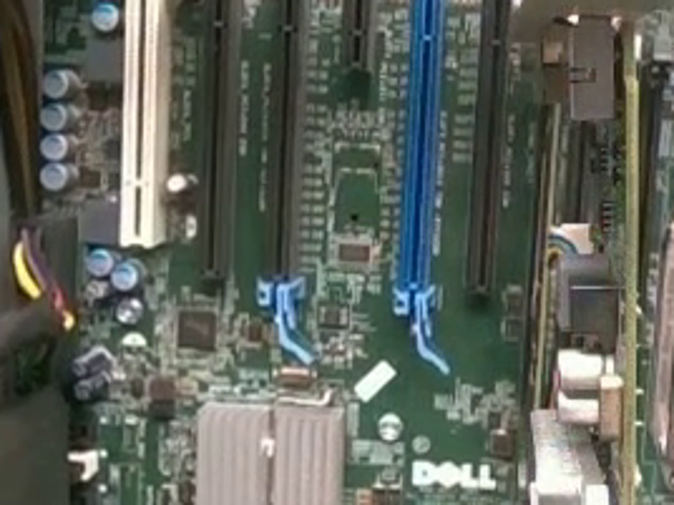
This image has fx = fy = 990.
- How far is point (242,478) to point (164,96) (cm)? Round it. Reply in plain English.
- Measured point to point, point (242,478) and point (164,96) are 12 cm apart.
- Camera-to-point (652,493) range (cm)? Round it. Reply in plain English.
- Seen from the camera, point (652,493) lies at a depth of 30 cm.
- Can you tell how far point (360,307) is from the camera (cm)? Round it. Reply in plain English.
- The estimated depth of point (360,307) from the camera is 31 cm.
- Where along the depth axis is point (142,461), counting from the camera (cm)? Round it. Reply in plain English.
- Point (142,461) has a depth from the camera of 33 cm.
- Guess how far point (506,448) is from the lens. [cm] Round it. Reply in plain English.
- Seen from the camera, point (506,448) lies at a depth of 31 cm.
